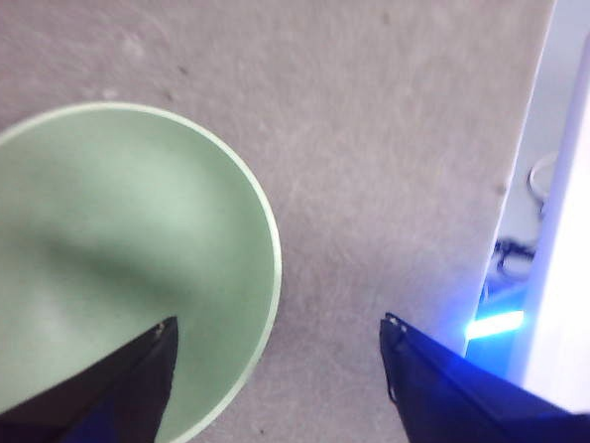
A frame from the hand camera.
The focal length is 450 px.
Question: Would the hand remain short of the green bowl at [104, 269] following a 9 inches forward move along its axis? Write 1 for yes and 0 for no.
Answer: 0

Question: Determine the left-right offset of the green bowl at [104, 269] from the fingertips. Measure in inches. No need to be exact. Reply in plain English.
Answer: Roughly 4 inches to the left for the green bowl at [104, 269].

